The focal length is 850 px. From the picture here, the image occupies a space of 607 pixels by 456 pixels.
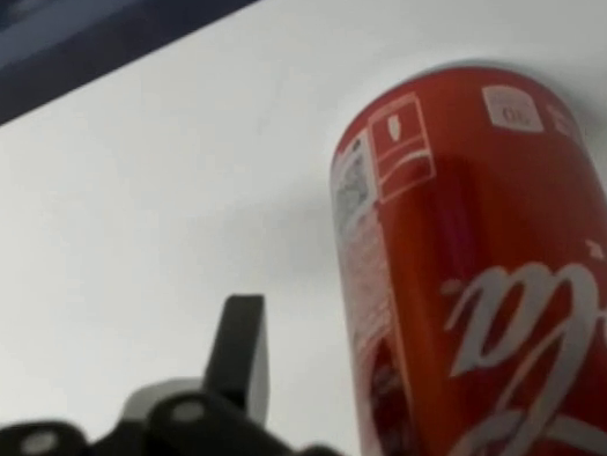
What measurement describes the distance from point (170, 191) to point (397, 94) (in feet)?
0.185

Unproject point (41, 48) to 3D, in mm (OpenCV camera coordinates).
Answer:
(-58, -40, 191)

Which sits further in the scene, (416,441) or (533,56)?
(533,56)

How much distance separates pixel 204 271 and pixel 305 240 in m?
0.027

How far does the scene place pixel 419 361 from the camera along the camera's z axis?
138mm

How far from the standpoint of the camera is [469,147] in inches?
6.20

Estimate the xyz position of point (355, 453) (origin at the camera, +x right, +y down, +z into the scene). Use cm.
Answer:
(1.7, 7.2, 26.9)

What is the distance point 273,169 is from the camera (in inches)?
7.47

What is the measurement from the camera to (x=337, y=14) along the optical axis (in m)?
0.164

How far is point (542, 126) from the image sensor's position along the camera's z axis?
0.165 m

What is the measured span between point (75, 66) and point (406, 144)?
0.072m

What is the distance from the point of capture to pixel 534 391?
127 mm

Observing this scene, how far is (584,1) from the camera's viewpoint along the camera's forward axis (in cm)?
16.4

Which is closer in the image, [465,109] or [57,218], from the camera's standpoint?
[465,109]

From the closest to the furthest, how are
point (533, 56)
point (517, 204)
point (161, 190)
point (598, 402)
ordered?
point (598, 402), point (517, 204), point (533, 56), point (161, 190)

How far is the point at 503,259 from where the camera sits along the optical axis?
14.2cm

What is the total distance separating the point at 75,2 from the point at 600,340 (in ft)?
0.454

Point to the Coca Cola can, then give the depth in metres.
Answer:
(498, 284), 0.139 metres
